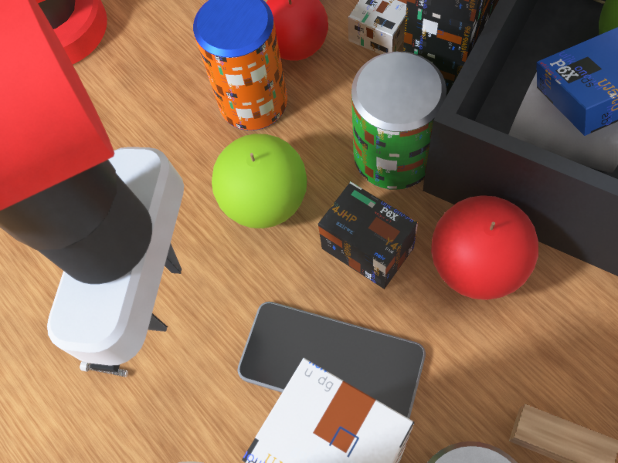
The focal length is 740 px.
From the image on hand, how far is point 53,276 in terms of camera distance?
659 mm

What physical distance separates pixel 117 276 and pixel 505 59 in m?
0.453

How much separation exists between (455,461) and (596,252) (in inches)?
8.16

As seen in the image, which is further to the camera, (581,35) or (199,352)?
(581,35)

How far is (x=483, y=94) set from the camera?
66.4 centimetres

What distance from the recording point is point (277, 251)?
653mm

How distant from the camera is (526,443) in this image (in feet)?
1.828

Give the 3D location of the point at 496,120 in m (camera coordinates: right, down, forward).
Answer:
(0.172, -0.102, 0.684)

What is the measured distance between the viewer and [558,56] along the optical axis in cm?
58.1

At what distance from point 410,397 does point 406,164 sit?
189 millimetres

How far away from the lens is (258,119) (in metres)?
0.683

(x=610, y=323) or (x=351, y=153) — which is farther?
(x=351, y=153)

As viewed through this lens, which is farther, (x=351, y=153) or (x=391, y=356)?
(x=351, y=153)

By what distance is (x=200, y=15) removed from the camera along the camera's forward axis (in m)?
0.607

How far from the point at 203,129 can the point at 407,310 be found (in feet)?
0.849

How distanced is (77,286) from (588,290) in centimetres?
41.6

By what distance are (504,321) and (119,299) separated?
34.0 centimetres

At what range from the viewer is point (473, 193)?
0.622 metres

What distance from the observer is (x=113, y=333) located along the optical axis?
0.394 meters

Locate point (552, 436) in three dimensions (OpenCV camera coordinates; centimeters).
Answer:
(18.1, 15.3, 55.4)

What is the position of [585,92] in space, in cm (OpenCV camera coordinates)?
(20.4, -10.2, 55.0)
